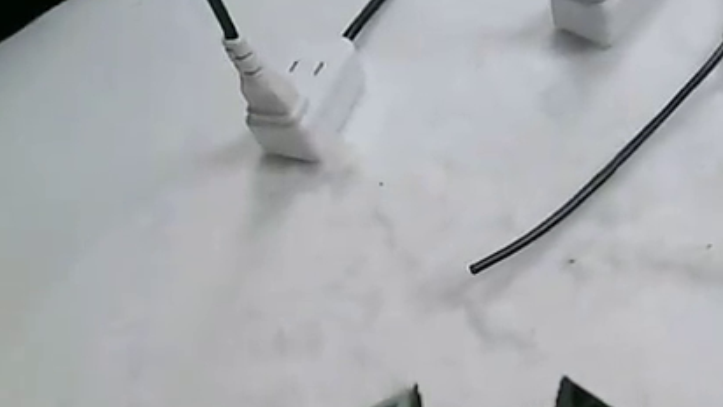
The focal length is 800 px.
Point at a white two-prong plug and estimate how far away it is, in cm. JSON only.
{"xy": [300, 104], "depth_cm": 25.7}
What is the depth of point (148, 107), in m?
0.286
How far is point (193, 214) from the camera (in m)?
0.262
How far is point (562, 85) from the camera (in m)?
0.255
